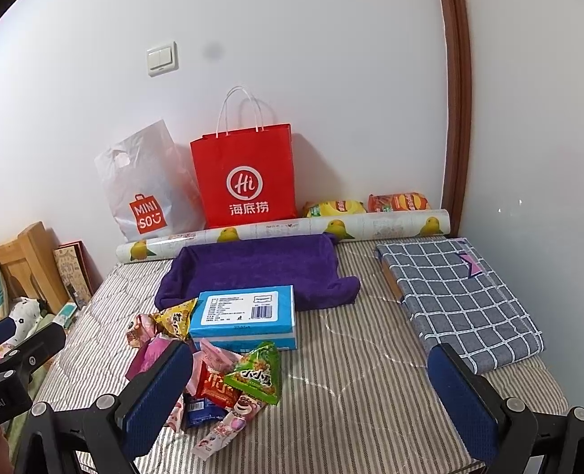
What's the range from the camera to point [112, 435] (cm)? ~4.8 cm
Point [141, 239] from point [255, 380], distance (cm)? ~52.1 cm
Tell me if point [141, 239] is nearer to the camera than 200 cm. Yes
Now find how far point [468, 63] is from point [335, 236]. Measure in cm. ~62.7 cm
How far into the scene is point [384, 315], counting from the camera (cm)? ~43.1 cm
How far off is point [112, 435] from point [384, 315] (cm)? ~44.2 cm
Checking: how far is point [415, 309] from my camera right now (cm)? ~38.1 cm
